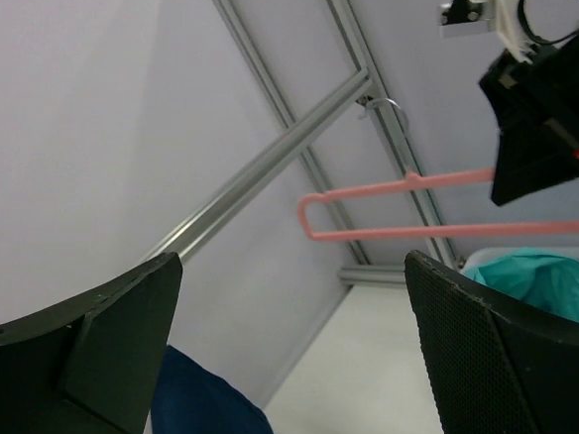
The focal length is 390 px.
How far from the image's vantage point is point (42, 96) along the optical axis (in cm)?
59.5

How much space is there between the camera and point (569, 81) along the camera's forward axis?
9.64 inches

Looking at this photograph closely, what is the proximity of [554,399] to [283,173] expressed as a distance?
0.870 m

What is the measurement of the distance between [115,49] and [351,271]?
735 millimetres

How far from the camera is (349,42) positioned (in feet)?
2.021

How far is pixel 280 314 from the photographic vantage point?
0.905 m

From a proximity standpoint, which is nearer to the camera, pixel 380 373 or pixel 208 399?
pixel 208 399

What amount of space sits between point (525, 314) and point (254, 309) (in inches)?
31.68

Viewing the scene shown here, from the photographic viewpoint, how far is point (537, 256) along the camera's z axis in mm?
491

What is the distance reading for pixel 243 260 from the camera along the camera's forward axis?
0.840m

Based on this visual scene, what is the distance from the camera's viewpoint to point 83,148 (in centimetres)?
63.4

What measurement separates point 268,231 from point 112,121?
0.396m

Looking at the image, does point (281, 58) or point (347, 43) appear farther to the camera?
point (281, 58)

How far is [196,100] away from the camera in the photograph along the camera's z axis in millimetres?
774

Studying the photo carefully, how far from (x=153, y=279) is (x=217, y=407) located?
397 millimetres

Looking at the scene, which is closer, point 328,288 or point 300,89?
point 300,89

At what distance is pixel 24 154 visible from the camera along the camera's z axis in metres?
0.578

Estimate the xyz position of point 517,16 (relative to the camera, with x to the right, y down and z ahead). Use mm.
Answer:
(153, -135, 256)

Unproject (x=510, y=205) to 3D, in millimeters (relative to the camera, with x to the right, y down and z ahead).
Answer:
(409, -21, 715)

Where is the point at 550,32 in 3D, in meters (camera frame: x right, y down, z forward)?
(0.358, -0.253, 0.523)

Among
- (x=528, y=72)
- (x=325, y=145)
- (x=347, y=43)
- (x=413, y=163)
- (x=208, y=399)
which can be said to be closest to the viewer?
(x=528, y=72)

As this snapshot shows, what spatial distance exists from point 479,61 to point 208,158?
515 mm

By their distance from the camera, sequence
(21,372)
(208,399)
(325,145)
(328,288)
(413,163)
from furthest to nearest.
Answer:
(328,288) > (325,145) > (413,163) > (208,399) > (21,372)
